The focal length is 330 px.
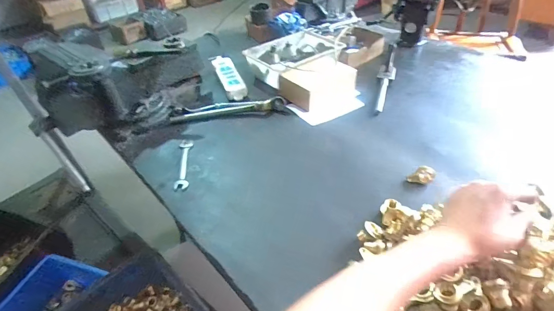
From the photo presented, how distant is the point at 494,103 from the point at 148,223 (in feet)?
4.065

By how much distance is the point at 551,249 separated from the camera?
0.401 metres

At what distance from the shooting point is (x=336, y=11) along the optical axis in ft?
4.136

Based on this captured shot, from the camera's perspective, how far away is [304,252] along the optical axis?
1.893 feet

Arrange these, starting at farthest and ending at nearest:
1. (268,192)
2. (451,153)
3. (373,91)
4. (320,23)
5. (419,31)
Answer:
(320,23)
(419,31)
(373,91)
(451,153)
(268,192)

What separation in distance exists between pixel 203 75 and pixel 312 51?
1.095ft

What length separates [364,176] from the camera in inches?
25.45

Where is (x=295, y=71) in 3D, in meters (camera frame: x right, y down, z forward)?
(0.047, -0.213, 0.845)

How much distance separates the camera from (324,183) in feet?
2.080

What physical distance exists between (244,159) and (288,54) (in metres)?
0.457

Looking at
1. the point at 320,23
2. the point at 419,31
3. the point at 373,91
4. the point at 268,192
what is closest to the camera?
the point at 268,192

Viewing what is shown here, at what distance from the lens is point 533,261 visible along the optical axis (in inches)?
15.01

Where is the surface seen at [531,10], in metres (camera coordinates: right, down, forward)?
(1.666, -0.948, 2.178)

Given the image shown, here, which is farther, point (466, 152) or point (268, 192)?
point (466, 152)

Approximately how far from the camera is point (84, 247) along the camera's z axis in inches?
45.33

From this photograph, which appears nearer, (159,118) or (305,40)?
(159,118)

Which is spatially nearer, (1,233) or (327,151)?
(327,151)

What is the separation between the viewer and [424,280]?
314 millimetres

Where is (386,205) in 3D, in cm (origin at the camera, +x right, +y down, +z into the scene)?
(18.1, 8.3, 55.2)

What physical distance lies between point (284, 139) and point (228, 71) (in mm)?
348

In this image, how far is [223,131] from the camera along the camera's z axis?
775 millimetres

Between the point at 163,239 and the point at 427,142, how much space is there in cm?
109.7

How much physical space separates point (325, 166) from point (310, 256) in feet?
0.584
